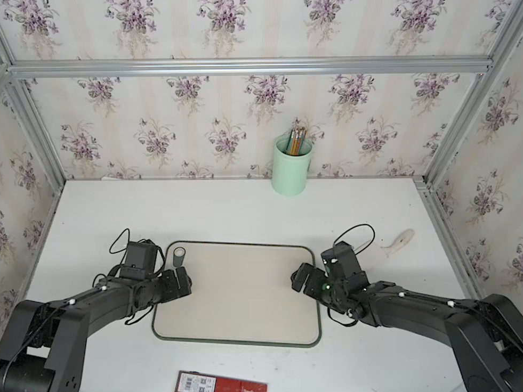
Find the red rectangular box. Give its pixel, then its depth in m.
(239, 391), 0.812 m
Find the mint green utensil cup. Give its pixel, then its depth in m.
(290, 172), 1.140 m
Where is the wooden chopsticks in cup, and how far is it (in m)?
(297, 136), 1.107 m
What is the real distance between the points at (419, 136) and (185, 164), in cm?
71.5
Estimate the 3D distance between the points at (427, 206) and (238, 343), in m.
0.717
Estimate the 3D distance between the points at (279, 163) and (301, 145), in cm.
8.6
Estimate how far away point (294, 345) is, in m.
0.883
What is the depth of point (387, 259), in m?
1.043
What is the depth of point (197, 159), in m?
1.222
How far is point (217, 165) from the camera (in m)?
1.236
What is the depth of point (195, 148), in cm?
118.9
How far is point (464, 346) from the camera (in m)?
0.475
